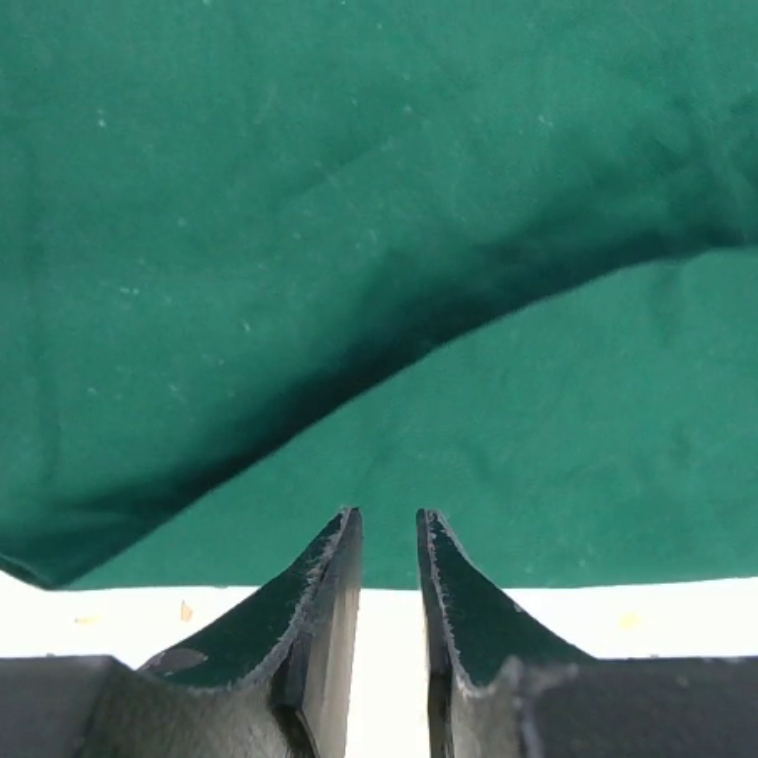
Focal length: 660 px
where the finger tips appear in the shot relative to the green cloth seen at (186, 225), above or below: below
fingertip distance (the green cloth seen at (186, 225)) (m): 0.117
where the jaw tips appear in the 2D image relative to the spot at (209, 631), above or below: above
